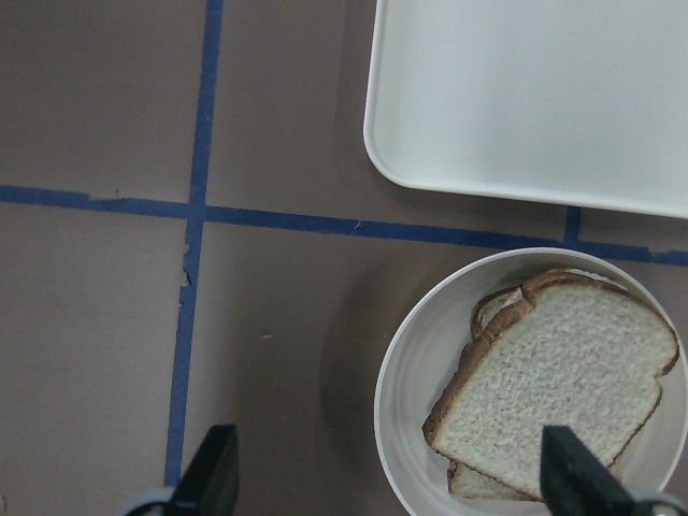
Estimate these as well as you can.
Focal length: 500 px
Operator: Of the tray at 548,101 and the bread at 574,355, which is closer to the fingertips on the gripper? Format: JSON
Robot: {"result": "bread"}
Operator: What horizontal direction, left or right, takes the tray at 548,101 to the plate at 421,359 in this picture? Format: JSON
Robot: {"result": "left"}
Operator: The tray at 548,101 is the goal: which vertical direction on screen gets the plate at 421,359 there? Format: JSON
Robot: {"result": "up"}
